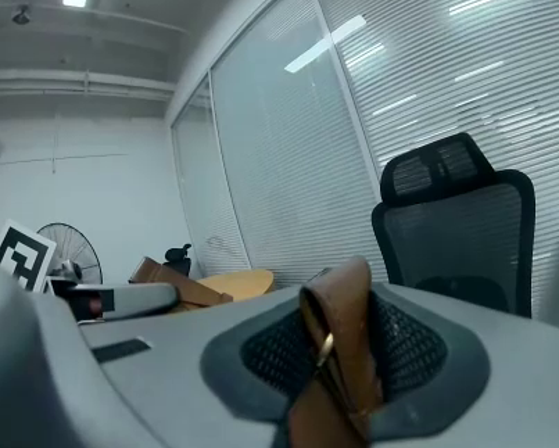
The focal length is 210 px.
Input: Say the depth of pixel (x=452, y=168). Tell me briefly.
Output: Around 0.44 m.
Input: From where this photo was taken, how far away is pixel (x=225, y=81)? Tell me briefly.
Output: Roughly 1.38 m.
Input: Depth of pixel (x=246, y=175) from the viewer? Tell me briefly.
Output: That's 1.38 m.
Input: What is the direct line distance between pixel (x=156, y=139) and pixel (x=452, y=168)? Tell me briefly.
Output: 2.83 m or so.
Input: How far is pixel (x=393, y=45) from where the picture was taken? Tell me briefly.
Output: Approximately 0.53 m.
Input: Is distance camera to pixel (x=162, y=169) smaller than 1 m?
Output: nope
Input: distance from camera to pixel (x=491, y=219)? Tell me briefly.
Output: Depth: 0.38 m.
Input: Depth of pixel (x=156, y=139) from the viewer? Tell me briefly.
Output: I'd estimate 2.32 m.
